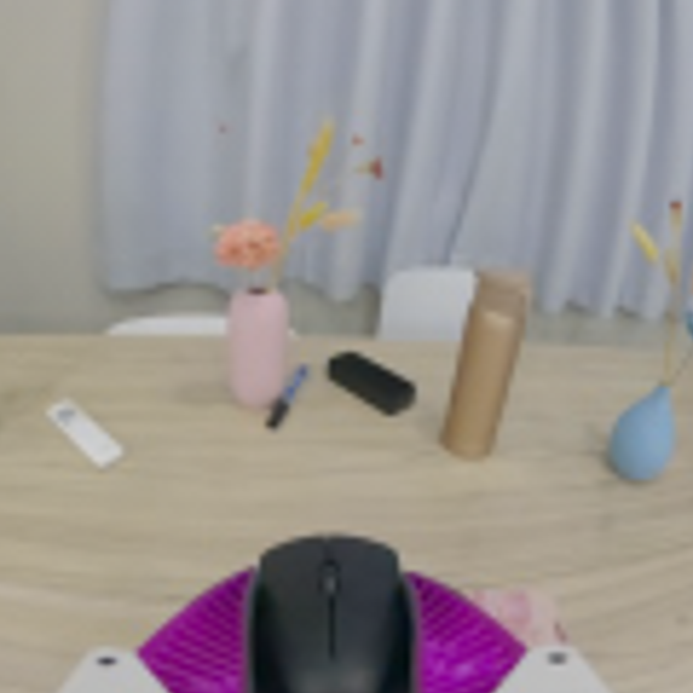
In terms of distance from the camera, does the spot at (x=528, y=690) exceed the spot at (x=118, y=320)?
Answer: No.
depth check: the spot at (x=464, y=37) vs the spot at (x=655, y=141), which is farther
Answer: spot at (x=655, y=141)
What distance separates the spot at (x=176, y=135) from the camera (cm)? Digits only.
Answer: 99.1
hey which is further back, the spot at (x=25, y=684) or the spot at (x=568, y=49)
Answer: spot at (x=568, y=49)
